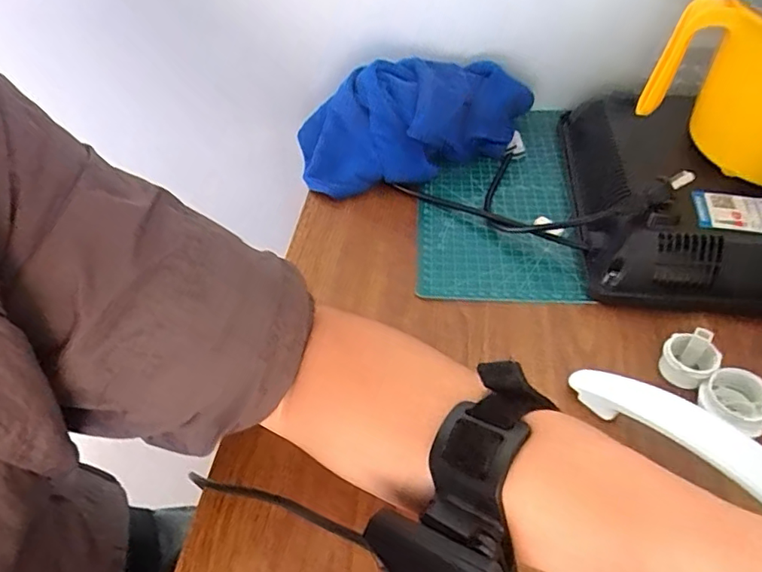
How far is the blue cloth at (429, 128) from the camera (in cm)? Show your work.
Opposite edges: (297, 140), (533, 95)
Real span ≈ 24.3 cm
Span in the image = sqrt((533 - 297)^2 + (140 - 95)^2) = 240 px
Focal length ≈ 550 px
Depth = focal length * real span / span in the image = 550 * 24.3 / 240 = 55.7 cm
